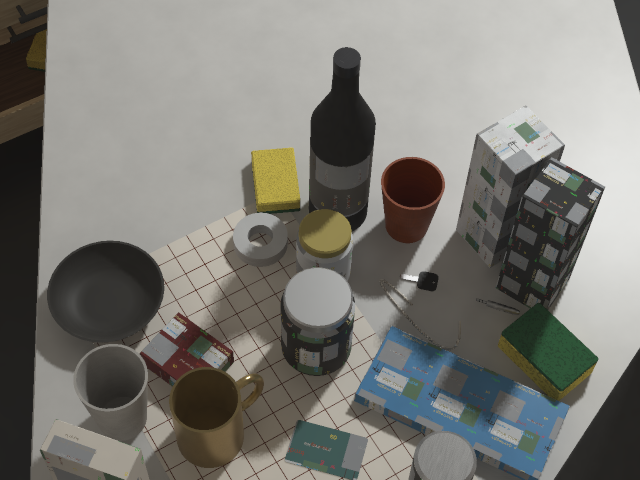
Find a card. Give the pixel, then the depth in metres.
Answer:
[326,450], 1.407 metres

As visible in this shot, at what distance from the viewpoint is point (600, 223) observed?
157.9 centimetres

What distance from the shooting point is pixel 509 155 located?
137.8 centimetres

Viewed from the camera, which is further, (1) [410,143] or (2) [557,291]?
(1) [410,143]

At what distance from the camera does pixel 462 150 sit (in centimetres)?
163.6

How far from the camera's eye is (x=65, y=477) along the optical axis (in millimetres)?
1259

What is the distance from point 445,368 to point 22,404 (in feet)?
3.020

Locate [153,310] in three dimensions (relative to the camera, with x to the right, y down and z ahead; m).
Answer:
(-0.201, 0.085, 1.475)

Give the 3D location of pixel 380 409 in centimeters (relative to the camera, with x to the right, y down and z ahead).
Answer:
(7.0, 19.7, 142.4)

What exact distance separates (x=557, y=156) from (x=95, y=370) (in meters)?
0.577

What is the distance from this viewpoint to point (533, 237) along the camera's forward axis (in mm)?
1394

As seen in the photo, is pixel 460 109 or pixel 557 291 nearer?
pixel 557 291

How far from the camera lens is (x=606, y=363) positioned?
1.474 metres

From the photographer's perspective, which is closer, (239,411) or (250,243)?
(239,411)

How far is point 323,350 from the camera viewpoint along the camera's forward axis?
139.5 centimetres

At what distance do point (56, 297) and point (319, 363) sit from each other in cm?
33.3

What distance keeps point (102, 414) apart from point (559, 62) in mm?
823

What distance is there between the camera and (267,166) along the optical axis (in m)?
1.586
